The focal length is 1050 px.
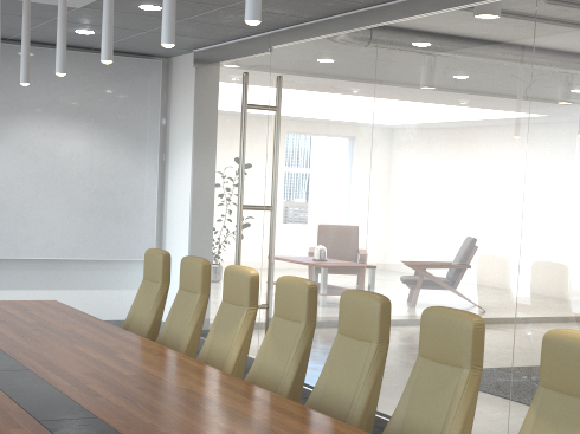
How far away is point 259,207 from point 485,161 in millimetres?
3701

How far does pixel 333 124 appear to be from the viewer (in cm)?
953

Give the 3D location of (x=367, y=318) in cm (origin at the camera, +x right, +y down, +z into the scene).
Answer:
(41, 54, 556)

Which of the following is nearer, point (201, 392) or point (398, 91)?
point (201, 392)

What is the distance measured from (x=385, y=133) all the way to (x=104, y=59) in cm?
312

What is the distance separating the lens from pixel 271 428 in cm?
451

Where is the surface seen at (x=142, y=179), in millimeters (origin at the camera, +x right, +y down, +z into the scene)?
(-1816, -461, 13054)

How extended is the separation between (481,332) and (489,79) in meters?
3.20

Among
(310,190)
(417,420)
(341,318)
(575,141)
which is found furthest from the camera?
(310,190)

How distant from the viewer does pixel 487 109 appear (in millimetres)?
7573

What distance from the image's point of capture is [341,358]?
5.73 m

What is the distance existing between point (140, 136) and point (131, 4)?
3.68 metres

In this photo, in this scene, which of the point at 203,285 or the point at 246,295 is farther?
the point at 203,285

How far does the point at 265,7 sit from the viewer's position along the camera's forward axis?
9283 mm

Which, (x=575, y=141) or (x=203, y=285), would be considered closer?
(x=575, y=141)

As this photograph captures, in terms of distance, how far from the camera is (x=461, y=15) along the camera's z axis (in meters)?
7.89

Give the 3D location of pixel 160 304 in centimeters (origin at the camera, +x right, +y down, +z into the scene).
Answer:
(-102, 69, 830)

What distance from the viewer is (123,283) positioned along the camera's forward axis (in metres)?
13.2

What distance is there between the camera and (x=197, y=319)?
7582 mm

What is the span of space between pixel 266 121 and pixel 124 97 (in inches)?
112

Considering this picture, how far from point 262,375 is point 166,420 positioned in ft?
6.18

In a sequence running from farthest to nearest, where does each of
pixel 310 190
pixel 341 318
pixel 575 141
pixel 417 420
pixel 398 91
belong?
pixel 310 190 → pixel 398 91 → pixel 575 141 → pixel 341 318 → pixel 417 420

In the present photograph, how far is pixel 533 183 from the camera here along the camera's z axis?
710 centimetres
